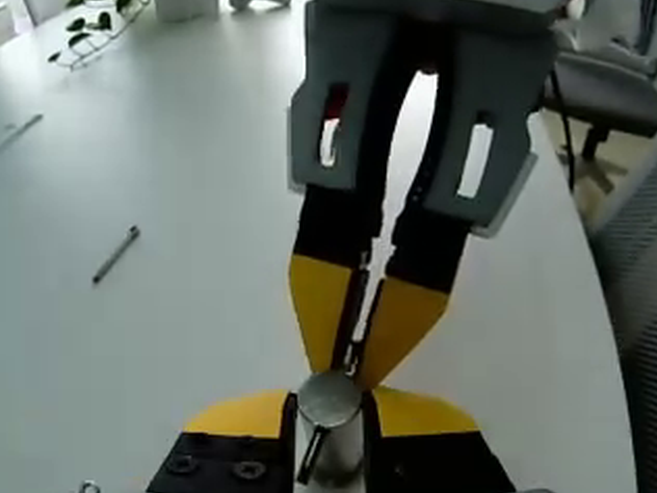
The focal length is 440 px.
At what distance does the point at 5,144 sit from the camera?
15.79 inches

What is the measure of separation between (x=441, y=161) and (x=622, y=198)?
0.20 metres

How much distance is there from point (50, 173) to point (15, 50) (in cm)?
72.2

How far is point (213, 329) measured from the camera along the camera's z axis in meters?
0.23

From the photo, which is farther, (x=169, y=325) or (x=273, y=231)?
(x=273, y=231)

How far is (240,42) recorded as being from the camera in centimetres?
58.2

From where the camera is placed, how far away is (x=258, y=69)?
0.49 metres

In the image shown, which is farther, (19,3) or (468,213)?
(19,3)

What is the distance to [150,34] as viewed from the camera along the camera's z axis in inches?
26.36

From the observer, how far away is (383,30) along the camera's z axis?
12.3 centimetres

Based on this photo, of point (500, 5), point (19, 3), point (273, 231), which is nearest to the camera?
point (500, 5)

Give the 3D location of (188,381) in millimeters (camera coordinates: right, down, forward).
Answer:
(-68, 67, 201)

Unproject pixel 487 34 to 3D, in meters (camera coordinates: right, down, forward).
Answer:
(0.049, -0.064, 0.117)

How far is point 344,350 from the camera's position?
0.460ft

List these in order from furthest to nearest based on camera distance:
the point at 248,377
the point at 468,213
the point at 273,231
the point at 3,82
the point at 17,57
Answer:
1. the point at 17,57
2. the point at 3,82
3. the point at 273,231
4. the point at 248,377
5. the point at 468,213

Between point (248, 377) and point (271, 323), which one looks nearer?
point (248, 377)

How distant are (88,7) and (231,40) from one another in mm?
825

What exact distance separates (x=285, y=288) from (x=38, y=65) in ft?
2.36

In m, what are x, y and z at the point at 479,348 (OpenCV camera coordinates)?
(0.075, 0.052, 0.209)

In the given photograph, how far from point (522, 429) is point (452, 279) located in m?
0.10

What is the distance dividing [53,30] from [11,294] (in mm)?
961

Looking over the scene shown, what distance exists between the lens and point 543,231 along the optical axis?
0.27 m

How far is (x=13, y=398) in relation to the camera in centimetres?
18.5
